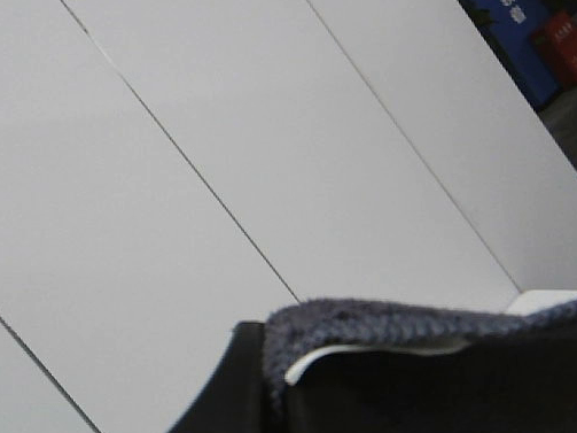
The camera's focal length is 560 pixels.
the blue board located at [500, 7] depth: 187.5 inches
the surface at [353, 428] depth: 3.1 inches
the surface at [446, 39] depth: 52.3 inches
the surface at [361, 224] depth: 45.5 inches
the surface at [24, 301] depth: 34.8 inches
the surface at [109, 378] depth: 36.2 inches
